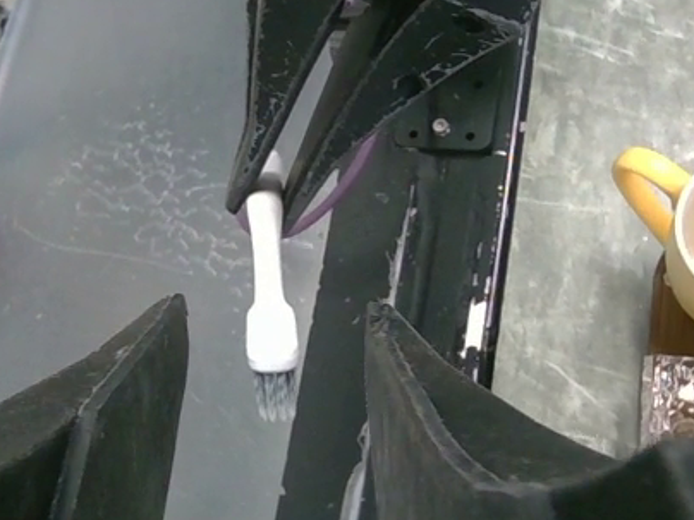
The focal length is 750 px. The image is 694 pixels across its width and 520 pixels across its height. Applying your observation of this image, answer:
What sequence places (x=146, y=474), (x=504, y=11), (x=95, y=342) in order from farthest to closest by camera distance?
(x=95, y=342), (x=504, y=11), (x=146, y=474)

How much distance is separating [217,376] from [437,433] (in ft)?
1.533

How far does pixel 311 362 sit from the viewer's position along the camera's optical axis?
51.3 cm

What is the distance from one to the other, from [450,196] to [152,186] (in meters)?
0.246

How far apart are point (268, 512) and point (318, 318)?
0.132m

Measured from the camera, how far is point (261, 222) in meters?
0.228

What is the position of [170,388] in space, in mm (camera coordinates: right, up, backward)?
(-30, -22, -126)

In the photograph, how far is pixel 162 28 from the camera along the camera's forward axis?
0.646 m

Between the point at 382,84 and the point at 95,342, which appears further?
the point at 95,342

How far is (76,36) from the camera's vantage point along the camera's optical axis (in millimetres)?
678

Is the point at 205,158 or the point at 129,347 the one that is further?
the point at 205,158

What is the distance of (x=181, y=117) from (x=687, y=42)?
382 mm

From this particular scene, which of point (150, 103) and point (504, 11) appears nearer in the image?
point (504, 11)

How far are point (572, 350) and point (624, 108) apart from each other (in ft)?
0.543

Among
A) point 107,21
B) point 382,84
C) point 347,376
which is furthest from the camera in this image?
point 107,21

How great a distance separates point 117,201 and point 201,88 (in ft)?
0.386

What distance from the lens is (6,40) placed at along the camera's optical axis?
2.325 ft

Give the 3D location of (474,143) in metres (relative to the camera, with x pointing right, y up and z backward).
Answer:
(0.087, 0.081, -0.517)

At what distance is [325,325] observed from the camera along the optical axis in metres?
0.518

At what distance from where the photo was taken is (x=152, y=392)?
0.358 feet

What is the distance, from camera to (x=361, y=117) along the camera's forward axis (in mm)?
203

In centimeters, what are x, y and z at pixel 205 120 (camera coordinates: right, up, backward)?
(-11.8, 11.4, -60.2)

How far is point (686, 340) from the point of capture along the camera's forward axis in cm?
42.3
